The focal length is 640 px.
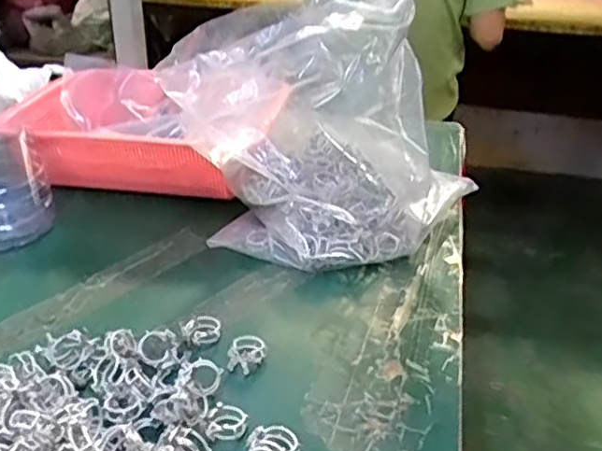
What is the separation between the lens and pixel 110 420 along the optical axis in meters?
0.396

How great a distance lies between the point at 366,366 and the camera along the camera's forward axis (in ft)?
1.531

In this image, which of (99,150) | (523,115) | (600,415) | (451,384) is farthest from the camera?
(523,115)

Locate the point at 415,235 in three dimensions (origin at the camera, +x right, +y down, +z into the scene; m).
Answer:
(0.105, 0.009, 0.586)

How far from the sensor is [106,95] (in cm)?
76.0

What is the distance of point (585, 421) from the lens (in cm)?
133.6

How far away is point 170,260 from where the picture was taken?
0.582m

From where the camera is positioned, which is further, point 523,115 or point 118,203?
point 523,115

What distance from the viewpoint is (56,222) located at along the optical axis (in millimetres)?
637

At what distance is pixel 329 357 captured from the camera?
0.472 m

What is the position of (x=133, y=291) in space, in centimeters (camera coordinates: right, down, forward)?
(-14.5, 5.7, 54.5)

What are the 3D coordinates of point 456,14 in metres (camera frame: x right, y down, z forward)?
(0.272, -0.369, 1.116)

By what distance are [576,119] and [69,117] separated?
70.19 inches

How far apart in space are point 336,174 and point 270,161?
0.244 feet

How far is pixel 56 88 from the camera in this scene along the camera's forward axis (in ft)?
2.452

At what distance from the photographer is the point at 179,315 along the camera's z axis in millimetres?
522

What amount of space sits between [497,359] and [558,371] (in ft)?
0.478

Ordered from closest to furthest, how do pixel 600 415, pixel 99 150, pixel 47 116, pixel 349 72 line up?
1. pixel 349 72
2. pixel 99 150
3. pixel 47 116
4. pixel 600 415

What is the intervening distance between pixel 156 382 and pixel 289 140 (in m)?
0.320

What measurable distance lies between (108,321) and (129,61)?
40.8 cm

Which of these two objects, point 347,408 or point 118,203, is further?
point 118,203

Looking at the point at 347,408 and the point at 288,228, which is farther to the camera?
the point at 288,228

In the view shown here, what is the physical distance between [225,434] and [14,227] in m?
0.347
